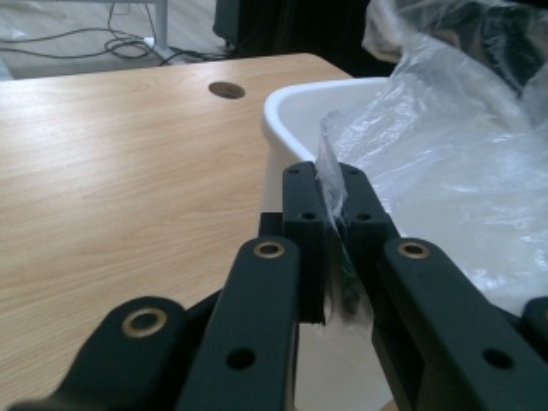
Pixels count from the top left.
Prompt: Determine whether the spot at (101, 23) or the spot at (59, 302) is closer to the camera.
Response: The spot at (59, 302).

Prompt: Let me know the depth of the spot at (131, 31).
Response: Approximately 2068 millimeters.

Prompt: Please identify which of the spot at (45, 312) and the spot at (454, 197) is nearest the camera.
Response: The spot at (454, 197).

